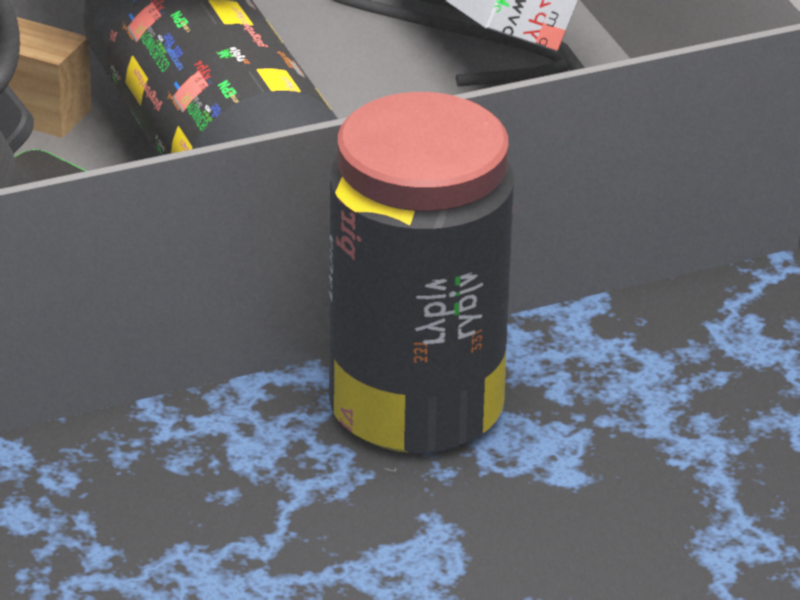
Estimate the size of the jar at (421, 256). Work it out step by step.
Physical size ~ 15.2 cm
Endpoints: (420, 452), (422, 92)
Size in the image = sqrt((422 - 420)**2 + (452 - 92)**2) = 360 px
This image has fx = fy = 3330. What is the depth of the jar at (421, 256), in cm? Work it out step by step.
Distance from the camera = focal length * physical size / size in the image = 3330 * 15.2 / 360 = 140.6 cm
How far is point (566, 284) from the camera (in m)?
1.491
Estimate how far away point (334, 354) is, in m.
1.399
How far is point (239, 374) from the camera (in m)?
1.446
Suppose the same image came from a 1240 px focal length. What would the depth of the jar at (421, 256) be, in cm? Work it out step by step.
Distance from the camera = focal length * physical size / size in the image = 1240 * 15.2 / 360 = 52.4 cm
